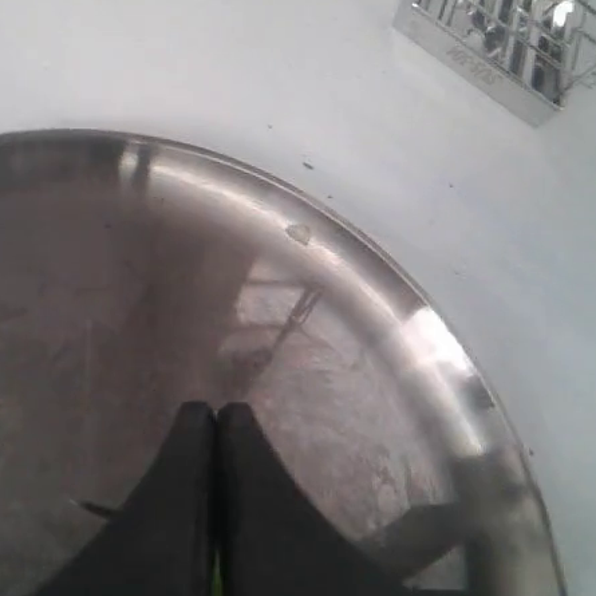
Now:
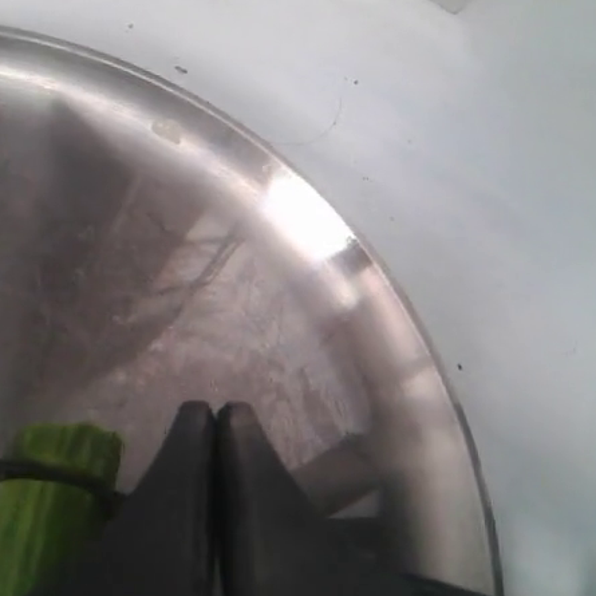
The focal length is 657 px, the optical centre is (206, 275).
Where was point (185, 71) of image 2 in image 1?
[311, 168]
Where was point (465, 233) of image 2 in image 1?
[543, 329]
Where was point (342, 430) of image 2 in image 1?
[440, 499]
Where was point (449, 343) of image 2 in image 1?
[528, 429]
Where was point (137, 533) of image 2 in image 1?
on the gripper
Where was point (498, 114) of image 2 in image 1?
[575, 221]
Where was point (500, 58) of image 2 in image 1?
[577, 170]
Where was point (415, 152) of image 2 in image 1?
[501, 251]
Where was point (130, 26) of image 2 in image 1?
[269, 127]
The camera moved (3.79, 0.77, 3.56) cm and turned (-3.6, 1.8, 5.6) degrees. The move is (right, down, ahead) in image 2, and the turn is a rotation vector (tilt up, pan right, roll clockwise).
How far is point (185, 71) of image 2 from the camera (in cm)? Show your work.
In image 1: (311, 168)
Lens distortion: small
Corrected for the turn = (311, 168) rotated by (3.6, -1.8, -5.6) degrees = (278, 117)
Shift in x = 278 - 185 = 93 px
Pixels from centre = 278 - 206 = 72 px
Depth = (focal length × move right - pixels from centre × move ahead) / shift = (657 × 3.79 - 72 × 3.56) / 93 = (2490.03 - 256.32) / 93 = 2233.71 / 93 = 24.0 cm
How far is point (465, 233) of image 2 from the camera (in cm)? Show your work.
In image 1: (543, 329)
Lens distortion: small
Corrected for the turn = (543, 329) rotated by (3.6, -1.8, -5.6) degrees = (518, 256)
Shift in x = 518 - 465 = 53 px
Pixels from centre = 518 - 206 = 312 px
Depth = (focal length × move right - pixels from centre × move ahead) / shift = (657 × 3.79 - 312 × 3.56) / 53 = (2490.03 - 1110.72) / 53 = 1379.31 / 53 = 26.0 cm
